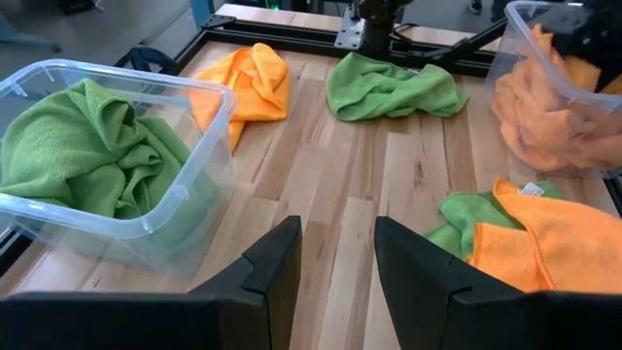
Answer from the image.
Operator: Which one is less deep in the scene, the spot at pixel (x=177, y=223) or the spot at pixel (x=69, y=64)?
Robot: the spot at pixel (x=177, y=223)
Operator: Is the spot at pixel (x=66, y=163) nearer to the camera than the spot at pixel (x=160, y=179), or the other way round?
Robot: the spot at pixel (x=66, y=163)
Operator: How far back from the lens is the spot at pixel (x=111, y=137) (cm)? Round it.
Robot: 32 centimetres
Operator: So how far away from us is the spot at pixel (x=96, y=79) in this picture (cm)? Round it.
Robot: 36 centimetres
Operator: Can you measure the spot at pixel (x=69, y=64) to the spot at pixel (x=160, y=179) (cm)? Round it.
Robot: 17 centimetres
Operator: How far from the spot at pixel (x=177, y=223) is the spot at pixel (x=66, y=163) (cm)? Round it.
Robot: 12 centimetres
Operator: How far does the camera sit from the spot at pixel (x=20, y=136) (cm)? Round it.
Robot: 32 centimetres
